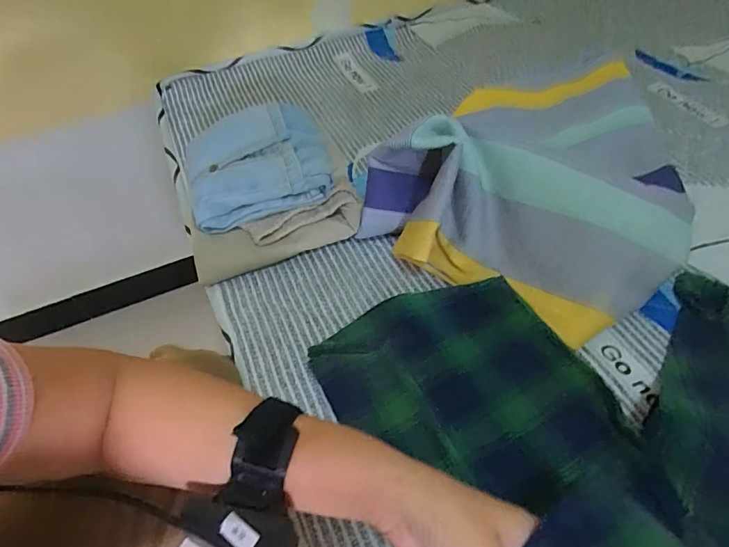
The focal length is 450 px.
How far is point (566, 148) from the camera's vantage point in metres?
0.555

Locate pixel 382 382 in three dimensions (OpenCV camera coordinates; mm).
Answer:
(15, 93, 389)

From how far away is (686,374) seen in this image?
0.380 m

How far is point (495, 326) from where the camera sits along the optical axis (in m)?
0.418

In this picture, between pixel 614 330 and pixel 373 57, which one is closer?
pixel 614 330

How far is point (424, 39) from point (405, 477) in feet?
2.384

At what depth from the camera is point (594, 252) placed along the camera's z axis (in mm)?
430

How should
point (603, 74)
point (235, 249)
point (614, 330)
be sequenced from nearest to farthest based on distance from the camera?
1. point (614, 330)
2. point (235, 249)
3. point (603, 74)

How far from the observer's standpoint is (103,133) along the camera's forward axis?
67.6 cm

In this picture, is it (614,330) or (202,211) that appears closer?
(614,330)

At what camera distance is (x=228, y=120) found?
569 millimetres

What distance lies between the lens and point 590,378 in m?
0.380

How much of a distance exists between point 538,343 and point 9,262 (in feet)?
2.814

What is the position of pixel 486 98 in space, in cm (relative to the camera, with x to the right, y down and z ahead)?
(16.7, -23.9, 62.2)

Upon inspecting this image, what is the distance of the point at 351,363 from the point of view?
15.70 inches

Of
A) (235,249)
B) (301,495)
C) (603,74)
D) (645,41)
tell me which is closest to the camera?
(301,495)

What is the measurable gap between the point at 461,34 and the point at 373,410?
69.0 centimetres

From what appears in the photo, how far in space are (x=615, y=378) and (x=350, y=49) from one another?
62.4 centimetres

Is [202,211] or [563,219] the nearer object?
[563,219]

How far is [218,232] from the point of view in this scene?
498 millimetres

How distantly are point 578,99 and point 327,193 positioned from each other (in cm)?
40.6

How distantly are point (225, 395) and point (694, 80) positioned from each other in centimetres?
83.6

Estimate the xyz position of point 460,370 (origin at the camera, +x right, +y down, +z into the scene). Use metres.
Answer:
(0.084, 0.085, 0.396)
